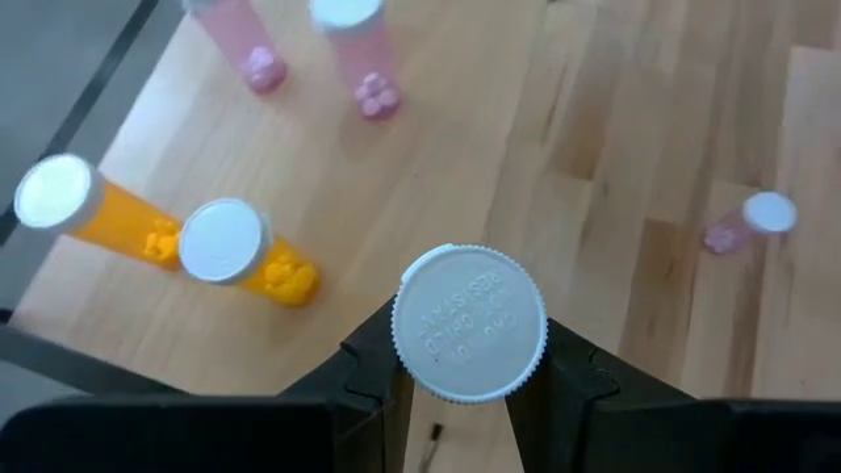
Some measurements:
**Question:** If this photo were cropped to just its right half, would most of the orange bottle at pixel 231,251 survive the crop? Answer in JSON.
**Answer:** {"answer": "no"}

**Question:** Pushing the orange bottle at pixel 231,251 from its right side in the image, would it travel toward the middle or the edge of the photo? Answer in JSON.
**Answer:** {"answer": "the edge"}

